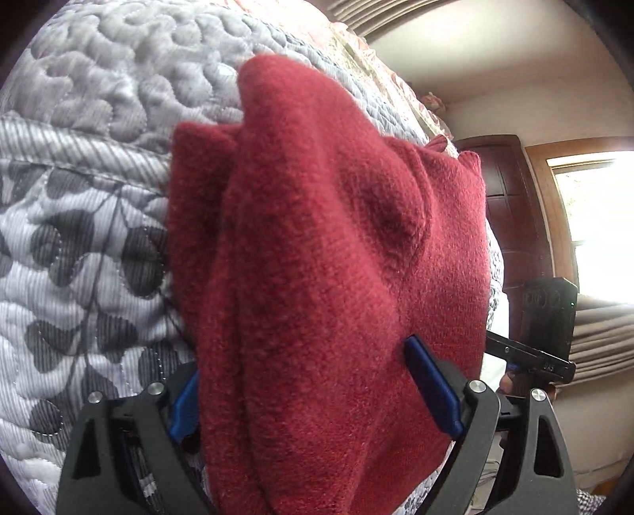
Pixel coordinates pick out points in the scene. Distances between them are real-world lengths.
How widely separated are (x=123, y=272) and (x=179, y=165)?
49 mm

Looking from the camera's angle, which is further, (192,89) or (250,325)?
(192,89)

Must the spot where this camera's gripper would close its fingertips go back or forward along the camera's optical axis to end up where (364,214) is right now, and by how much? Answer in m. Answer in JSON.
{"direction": "back", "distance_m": 0.034}

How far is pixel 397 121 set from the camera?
0.668 feet

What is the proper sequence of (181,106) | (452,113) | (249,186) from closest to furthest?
(249,186)
(181,106)
(452,113)

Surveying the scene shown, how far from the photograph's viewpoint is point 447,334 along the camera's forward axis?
13.0cm

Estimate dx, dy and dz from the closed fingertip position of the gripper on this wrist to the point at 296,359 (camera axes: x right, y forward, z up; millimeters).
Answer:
(-6, -65, 8)

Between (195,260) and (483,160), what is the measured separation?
6.026 ft

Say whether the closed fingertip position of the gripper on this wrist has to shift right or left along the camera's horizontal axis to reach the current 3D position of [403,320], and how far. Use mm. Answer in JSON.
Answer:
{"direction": "right", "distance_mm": 43}

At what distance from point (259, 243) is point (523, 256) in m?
1.602

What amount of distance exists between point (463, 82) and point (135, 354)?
2283 mm

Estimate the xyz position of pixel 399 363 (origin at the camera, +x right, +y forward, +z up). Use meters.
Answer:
(0.040, 0.106, -0.047)

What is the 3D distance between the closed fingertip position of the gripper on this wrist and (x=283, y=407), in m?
0.068

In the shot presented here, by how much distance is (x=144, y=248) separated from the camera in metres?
0.081

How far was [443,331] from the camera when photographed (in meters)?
0.129

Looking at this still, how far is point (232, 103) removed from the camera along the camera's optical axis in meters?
0.104

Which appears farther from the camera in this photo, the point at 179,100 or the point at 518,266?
the point at 518,266

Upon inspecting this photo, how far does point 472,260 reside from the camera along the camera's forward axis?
145 mm

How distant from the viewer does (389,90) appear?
81.9 cm

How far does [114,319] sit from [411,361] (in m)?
0.133

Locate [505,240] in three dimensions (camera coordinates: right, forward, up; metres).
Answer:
(1.151, 1.142, 0.160)

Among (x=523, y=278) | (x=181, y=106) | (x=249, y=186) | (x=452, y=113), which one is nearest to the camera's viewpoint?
(x=249, y=186)

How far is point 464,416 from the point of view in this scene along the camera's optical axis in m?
0.059

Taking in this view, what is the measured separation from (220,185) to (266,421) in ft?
0.274

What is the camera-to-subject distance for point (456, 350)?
0.135 m

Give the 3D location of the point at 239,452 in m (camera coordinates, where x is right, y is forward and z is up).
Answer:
(-0.027, 0.063, -0.066)
